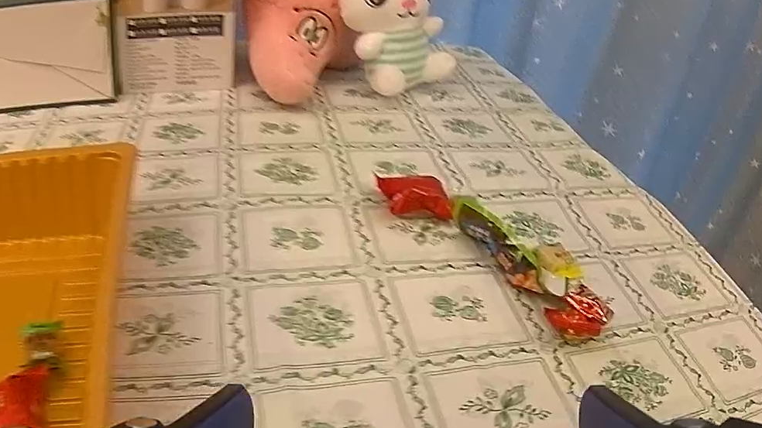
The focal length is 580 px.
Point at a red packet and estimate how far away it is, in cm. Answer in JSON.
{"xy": [413, 195], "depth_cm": 45.5}
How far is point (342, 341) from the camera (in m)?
0.356
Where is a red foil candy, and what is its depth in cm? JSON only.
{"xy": [577, 321], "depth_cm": 37.1}
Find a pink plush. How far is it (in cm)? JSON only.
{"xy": [290, 23], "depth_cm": 59.4}
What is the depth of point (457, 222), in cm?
45.1
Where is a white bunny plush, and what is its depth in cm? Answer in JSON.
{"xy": [394, 11], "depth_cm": 59.6}
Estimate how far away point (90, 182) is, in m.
0.374
